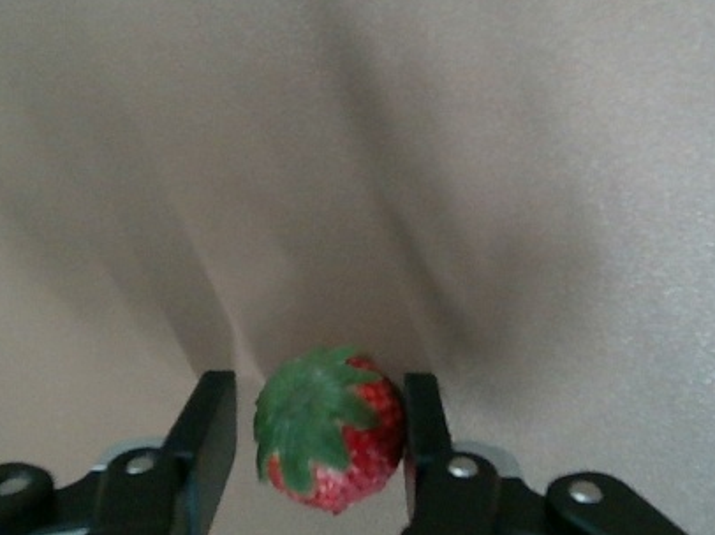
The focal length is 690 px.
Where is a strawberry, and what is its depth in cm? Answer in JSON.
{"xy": [328, 428], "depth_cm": 13.6}
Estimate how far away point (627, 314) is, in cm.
13.7
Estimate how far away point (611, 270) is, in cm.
13.6
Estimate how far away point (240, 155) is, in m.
0.15
